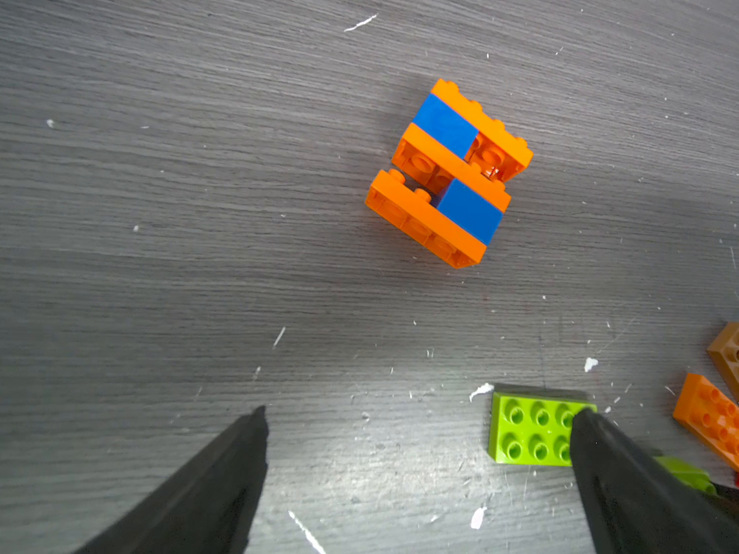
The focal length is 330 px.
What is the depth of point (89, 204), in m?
0.15
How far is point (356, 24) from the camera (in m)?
0.20
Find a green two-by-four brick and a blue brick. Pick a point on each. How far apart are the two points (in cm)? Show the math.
Green two-by-four brick: pixel (531, 422), depth ≈ 18.1 cm
Blue brick: pixel (439, 120), depth ≈ 16.7 cm
Offset in the image plane ≈ 15.8 cm
Depth offset = 18.1 − 16.7 = 1.4 cm
Total distance = √(offset in the image plane² + depth offset²) = √(15.8² + 1.4²) = 15.9 cm
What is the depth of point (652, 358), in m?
0.22
